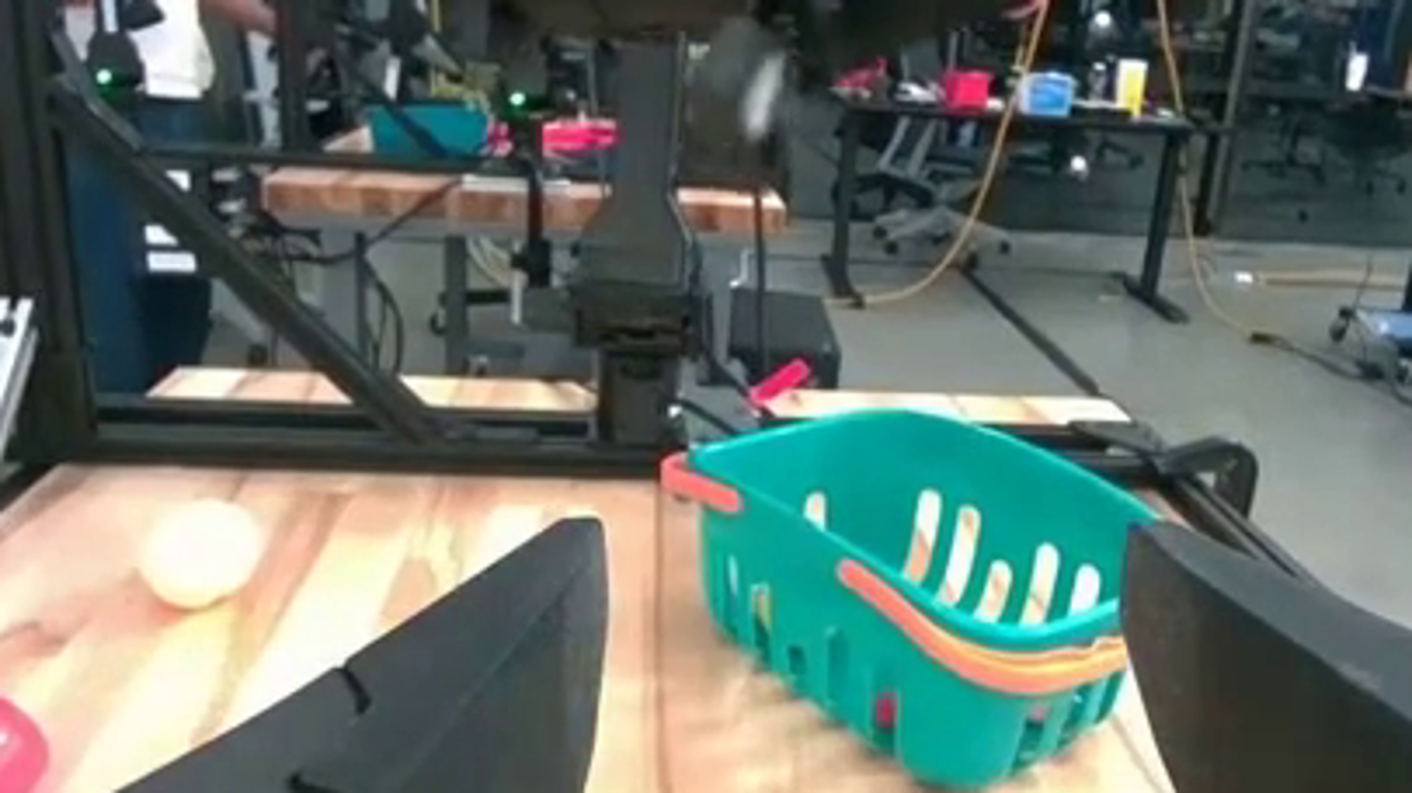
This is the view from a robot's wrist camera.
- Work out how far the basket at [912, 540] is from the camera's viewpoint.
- about 25.0 inches
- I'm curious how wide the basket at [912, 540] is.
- about 8.9 inches
